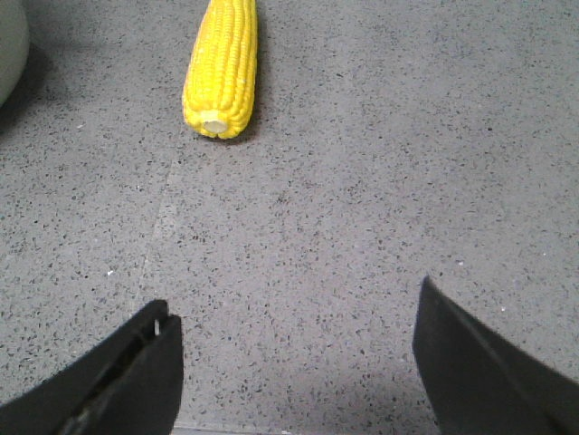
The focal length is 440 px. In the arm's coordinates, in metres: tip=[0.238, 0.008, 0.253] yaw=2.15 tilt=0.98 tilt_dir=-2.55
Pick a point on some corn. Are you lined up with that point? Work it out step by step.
Corn: pixel (220, 82)
Spot straight below the gripper: (308, 427)
Gap right in the image ≈ -0.051 m
Gap up in the image ≈ 0.211 m
Image right, in the arm's axes = (cos(yaw), sin(yaw)) = (cos(2.15), sin(2.15)) = (-0.547, 0.837)
Image up, in the arm's axes = (-sin(yaw), cos(yaw)) = (-0.837, -0.547)
Move = gap right × image right + gap up × image up = -0.051 × (-0.547, 0.837) + 0.211 × (-0.837, -0.547) = (-0.149, -0.158) m
Goal = tip + move = (0.238, 0.008) + (-0.149, -0.158) = (0.089, -0.150) m
Length of the move = √((-0.149)² + (-0.158)²) = 0.217 m
Lined up (within 0.02 m)? 0.217 ≥ 0.02, so no
